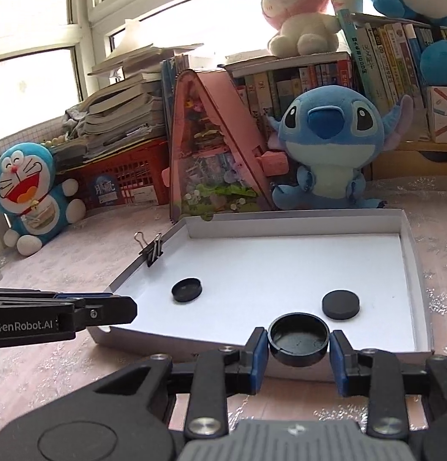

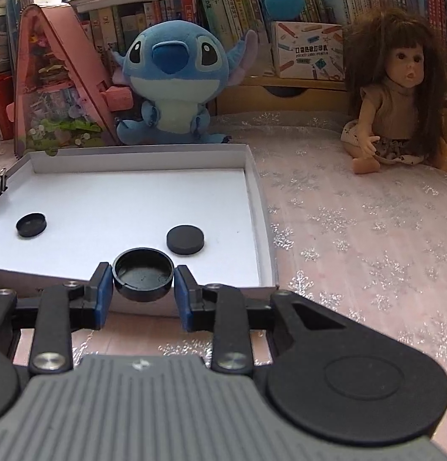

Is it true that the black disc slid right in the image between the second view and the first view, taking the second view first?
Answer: yes
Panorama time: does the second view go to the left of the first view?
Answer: no
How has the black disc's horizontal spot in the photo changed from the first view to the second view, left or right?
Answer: left
